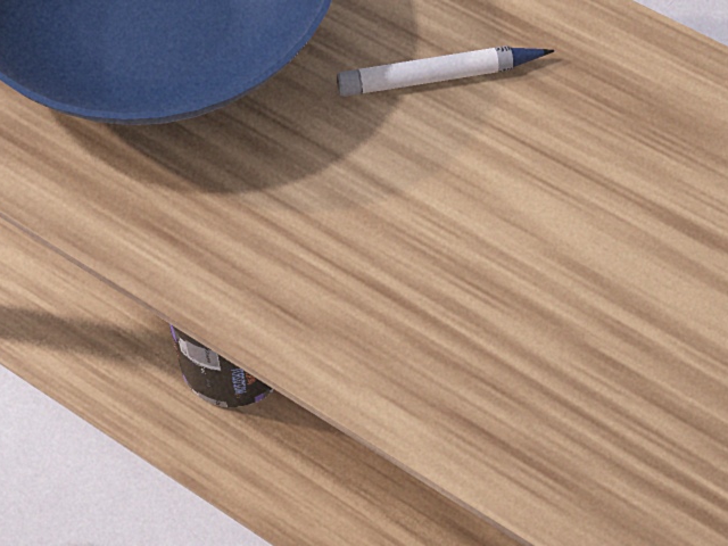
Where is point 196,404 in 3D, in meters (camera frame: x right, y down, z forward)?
(-0.101, 0.079, 0.764)

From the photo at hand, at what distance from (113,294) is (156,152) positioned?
26.9cm

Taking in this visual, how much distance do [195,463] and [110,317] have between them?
0.364 ft

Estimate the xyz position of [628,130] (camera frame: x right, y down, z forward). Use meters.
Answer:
(0.115, -0.062, 0.556)

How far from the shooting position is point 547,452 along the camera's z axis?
1.596ft

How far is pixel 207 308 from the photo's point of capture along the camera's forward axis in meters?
0.511

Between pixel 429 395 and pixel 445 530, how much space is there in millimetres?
257

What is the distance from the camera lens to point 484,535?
28.79 inches

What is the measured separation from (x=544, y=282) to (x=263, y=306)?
115 mm

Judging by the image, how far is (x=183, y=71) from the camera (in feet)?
1.837

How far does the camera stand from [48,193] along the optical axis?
1.752ft

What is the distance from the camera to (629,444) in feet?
1.603

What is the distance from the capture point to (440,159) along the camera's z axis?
1.792 feet

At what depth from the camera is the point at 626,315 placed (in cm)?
51.4

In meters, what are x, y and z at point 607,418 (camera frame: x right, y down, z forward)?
(0.094, 0.056, 0.493)

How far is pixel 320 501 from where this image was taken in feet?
2.422

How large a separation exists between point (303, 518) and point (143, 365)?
137mm
